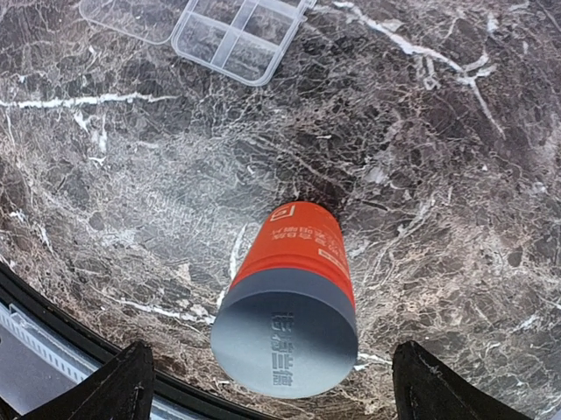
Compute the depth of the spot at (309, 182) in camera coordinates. Around 18.4 cm.
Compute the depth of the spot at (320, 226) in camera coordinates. Around 14.5 cm.
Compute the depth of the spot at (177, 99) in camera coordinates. Around 18.0 cm.
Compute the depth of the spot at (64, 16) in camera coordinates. Around 17.1 cm.
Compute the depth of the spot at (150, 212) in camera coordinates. Around 20.5 cm.
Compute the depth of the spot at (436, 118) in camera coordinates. Around 16.1 cm.
